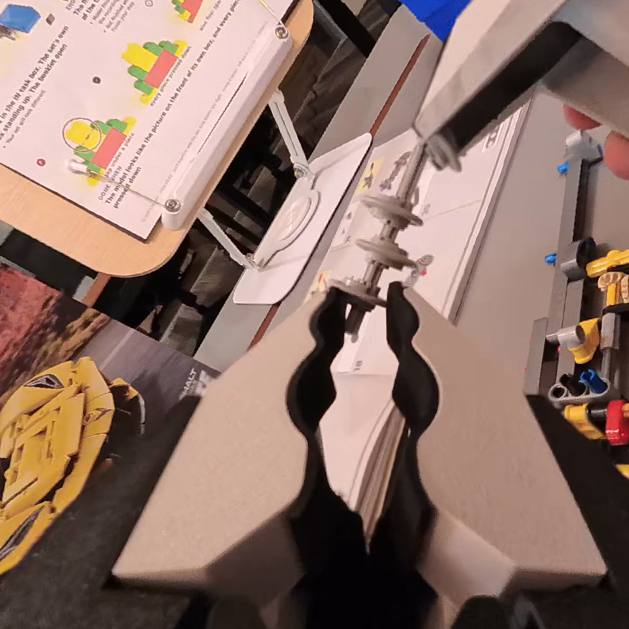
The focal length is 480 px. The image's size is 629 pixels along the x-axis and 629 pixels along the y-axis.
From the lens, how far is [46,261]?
228.6 centimetres

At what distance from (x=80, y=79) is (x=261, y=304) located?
0.252m

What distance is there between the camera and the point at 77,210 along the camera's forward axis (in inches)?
17.14

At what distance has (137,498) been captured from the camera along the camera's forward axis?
0.075m

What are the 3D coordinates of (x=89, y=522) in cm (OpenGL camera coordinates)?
(-3.2, -3.1, -7.2)

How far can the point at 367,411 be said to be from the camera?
0.266m

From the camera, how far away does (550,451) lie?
0.253 ft

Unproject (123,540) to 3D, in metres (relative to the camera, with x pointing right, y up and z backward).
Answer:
(-0.027, -0.033, -0.069)

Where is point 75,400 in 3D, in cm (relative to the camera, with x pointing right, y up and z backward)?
(-19.1, -7.5, -41.0)

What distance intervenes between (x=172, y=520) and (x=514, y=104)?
5.44 inches

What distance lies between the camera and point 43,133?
441 millimetres

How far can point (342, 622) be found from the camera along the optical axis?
0.599 feet

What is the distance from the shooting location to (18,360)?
1.304 feet

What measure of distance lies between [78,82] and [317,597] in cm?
45.2

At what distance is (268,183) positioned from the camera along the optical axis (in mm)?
3046
